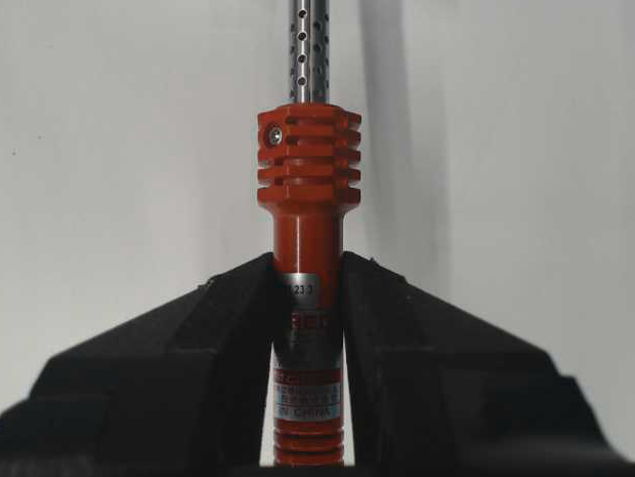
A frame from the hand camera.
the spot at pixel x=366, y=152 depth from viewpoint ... 8.0 in.
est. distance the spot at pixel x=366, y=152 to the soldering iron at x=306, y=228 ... 2.4 in.
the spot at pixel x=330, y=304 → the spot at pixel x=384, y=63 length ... 3.4 in.
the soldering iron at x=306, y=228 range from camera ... 5.9 in.
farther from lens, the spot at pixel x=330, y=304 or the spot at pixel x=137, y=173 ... The spot at pixel x=137, y=173.
